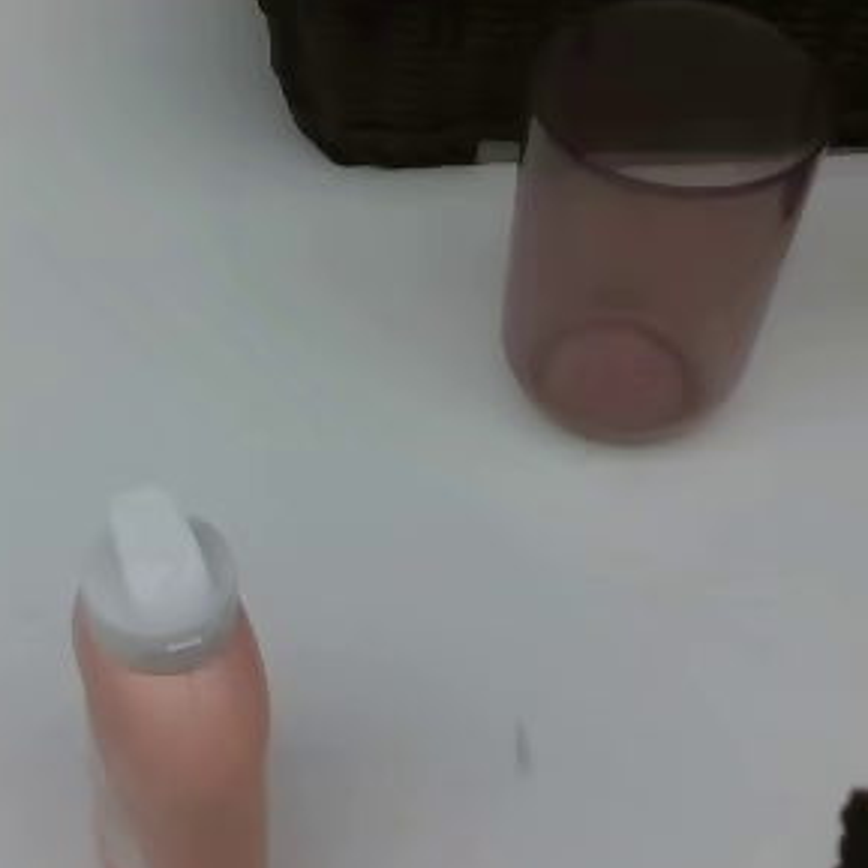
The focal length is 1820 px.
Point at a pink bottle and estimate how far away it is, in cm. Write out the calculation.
Position in the image: (175, 767)
Endpoints: (90, 738), (269, 717)
Size in pixels = √((269 - 90)² + (738 - 717)²) = 180 px
Physical size ≈ 3.4 cm
Depth = focal length · physical size / size in pixels = 1820 · 3.4 / 180 = 34.4 cm
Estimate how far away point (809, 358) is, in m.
0.490
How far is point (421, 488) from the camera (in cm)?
46.4
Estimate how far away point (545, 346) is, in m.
0.457
